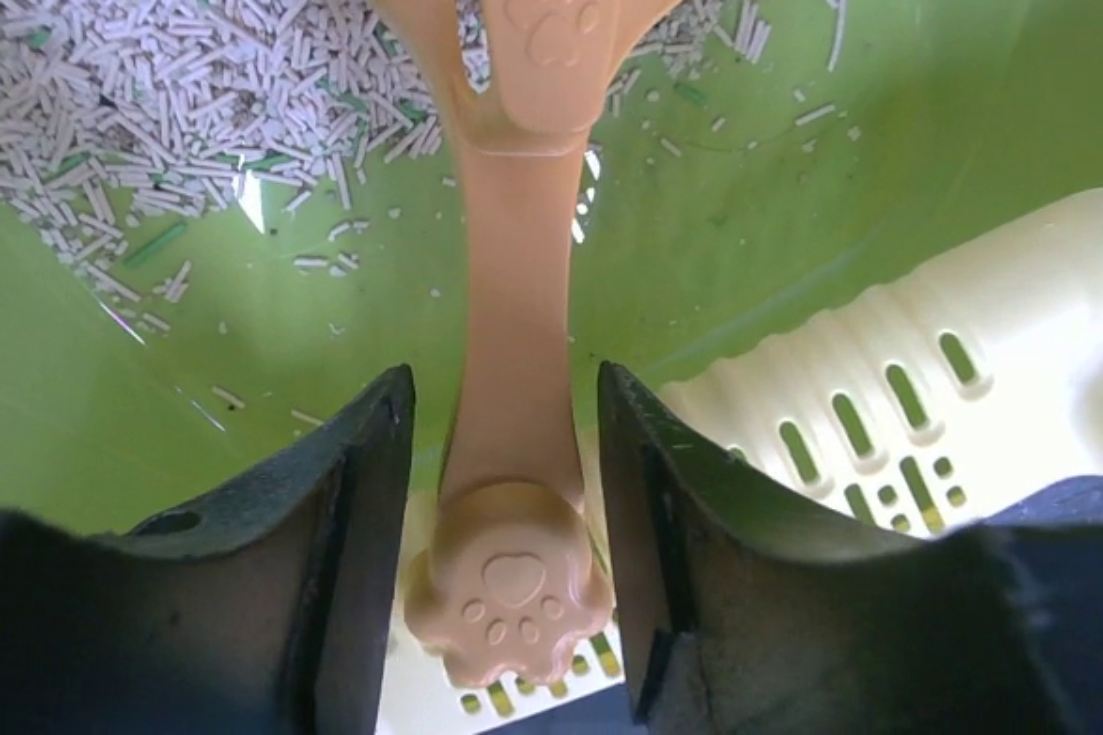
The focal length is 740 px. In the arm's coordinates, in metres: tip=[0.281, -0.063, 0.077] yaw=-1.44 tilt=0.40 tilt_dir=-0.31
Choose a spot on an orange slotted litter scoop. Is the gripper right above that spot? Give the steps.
Orange slotted litter scoop: at (508, 585)
Where the gripper would land: (501, 382)
Offset right in the image ≈ -0.006 m
Offset up in the image ≈ -0.003 m
Image right, in the arm's axes = (cos(yaw), sin(yaw)) = (cos(-1.44), sin(-1.44)) = (0.130, -0.991)
Image up, in the arm's axes = (-sin(yaw), cos(yaw)) = (0.991, 0.130)
Move = offset right * image right + offset up * image up = -0.006 * (0.130, -0.991) + (-0.003) * (0.991, 0.130) = (-0.004, 0.006) m
Target = tip + move = (0.281, -0.063) + (-0.004, 0.006) = (0.277, -0.057) m
Length of the move = sqrt((-0.004)^2 + 0.006^2) = 0.007 m
Lined up (within 0.02 m)? 0.007 < 0.02, so yes
